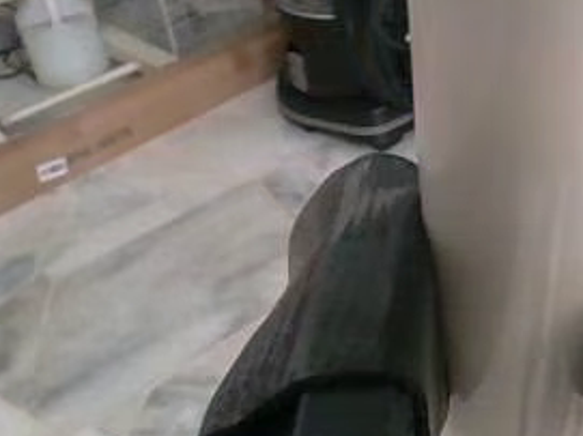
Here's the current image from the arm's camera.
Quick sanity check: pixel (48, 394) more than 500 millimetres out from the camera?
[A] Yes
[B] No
A

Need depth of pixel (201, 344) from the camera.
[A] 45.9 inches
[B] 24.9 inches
A

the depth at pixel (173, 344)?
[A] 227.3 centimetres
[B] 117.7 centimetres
B

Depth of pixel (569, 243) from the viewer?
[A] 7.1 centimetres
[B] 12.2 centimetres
A

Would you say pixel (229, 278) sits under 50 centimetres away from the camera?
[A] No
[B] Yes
A

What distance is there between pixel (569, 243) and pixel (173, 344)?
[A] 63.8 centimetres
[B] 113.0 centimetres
B

